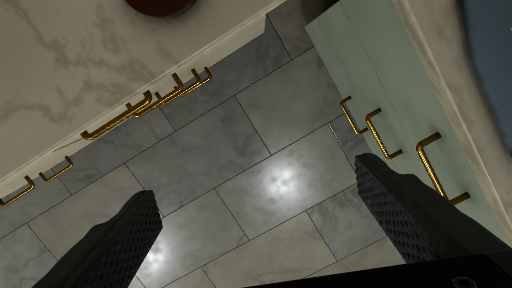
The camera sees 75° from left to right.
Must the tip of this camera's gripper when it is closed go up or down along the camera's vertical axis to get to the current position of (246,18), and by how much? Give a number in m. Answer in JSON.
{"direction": "up", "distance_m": 0.152}

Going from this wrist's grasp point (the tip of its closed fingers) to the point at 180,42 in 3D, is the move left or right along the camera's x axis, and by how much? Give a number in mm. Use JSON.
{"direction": "left", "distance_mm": 76}

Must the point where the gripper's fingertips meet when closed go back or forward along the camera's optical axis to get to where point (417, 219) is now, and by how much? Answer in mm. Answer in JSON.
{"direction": "back", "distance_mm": 78}

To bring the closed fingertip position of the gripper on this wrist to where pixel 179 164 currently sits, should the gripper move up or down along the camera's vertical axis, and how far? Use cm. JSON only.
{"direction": "down", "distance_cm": 5.2}

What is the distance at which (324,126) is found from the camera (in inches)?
48.40

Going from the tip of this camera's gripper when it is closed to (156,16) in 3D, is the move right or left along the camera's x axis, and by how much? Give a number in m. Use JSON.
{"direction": "left", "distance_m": 0.094}

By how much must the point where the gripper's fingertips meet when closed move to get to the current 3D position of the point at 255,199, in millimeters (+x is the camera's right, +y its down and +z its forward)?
(-2, 191, 1122)

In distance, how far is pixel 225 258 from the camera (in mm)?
1374

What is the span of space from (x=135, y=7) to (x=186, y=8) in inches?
1.86

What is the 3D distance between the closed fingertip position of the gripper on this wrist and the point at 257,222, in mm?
1182

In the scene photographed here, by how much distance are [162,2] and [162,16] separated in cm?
1.2

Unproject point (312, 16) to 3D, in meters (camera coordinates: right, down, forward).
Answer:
(0.193, -0.435, 1.135)

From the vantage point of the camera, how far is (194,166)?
1.277 meters

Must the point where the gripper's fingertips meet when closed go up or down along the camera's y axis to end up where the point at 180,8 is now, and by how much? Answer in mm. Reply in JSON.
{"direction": "up", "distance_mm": 154}

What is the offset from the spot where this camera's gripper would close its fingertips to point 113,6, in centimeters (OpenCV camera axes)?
(-14.1, -16.4, 14.7)

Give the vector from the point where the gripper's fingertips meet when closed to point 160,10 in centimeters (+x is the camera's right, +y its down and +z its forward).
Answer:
(-9.0, -15.3, 13.0)

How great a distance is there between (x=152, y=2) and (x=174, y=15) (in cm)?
2.2

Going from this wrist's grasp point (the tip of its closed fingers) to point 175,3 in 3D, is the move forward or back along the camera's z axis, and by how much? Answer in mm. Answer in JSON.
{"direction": "forward", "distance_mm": 128}

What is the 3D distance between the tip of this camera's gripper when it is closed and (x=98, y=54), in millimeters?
256

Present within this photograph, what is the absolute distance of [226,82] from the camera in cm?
119.6
